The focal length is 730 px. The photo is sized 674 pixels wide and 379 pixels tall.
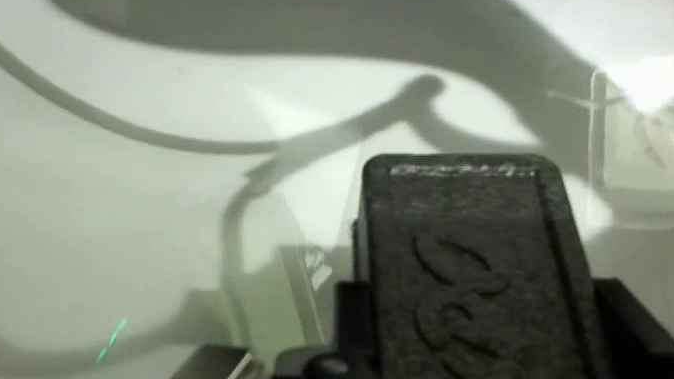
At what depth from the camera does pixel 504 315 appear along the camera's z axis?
5.91 inches

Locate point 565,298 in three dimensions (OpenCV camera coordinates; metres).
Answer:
(0.049, 0.023, 0.154)

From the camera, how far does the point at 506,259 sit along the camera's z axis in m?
0.161

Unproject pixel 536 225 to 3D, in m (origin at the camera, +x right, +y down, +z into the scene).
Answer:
(0.046, 0.008, 0.169)

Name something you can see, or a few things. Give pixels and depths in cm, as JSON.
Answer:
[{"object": "dark block", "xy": [467, 260], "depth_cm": 16.1}]

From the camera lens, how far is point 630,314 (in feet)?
0.473

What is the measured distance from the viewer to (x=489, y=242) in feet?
0.539

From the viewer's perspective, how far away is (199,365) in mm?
119

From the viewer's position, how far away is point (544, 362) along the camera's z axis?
0.467 ft

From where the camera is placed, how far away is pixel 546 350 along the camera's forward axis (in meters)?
0.145

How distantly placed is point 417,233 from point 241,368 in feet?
0.202

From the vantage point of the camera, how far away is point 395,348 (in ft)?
0.467
